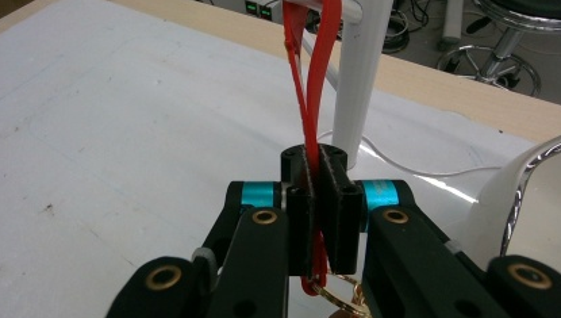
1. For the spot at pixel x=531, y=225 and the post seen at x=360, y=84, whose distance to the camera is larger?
The spot at pixel x=531, y=225.
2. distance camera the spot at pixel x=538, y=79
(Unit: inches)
37.5 inches.
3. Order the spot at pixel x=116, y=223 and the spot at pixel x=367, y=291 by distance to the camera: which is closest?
The spot at pixel x=367, y=291.
